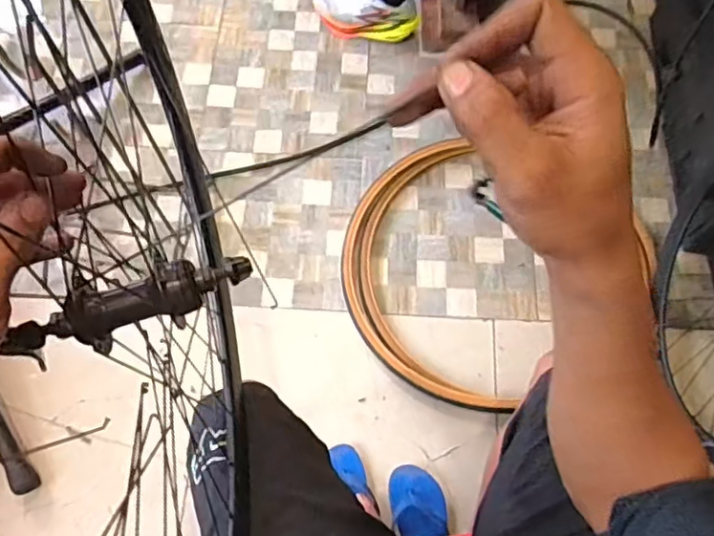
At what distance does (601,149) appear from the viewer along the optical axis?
10.35 inches

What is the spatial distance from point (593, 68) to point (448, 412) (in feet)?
3.146

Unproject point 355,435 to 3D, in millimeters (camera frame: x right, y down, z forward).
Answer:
(-2, 329, 1135)

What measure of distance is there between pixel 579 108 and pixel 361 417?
38.05 inches

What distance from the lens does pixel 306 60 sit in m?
1.577

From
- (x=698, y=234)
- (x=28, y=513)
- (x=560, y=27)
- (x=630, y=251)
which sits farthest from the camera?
(x=698, y=234)

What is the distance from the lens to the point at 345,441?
1130 millimetres

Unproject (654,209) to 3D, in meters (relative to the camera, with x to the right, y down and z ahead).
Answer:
(0.666, -0.125, 1.332)

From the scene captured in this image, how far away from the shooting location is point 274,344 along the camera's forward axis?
1.206m

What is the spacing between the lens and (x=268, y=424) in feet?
2.152

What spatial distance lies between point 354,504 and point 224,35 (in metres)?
1.331

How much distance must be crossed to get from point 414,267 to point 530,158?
1052 millimetres

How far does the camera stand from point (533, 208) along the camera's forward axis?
0.264m

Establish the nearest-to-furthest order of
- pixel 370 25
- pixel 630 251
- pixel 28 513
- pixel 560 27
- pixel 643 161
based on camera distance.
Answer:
pixel 560 27 → pixel 630 251 → pixel 28 513 → pixel 643 161 → pixel 370 25

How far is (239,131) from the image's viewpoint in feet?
4.801

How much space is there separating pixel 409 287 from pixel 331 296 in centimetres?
17.0

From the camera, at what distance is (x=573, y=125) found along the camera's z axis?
263 millimetres

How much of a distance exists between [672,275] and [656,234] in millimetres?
96

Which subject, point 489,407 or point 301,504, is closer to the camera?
point 301,504

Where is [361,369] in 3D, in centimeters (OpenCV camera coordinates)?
(1.1, 20.9, 119.2)

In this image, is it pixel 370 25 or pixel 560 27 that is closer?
pixel 560 27

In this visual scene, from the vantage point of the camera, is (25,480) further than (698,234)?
No

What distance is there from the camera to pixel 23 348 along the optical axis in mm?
365
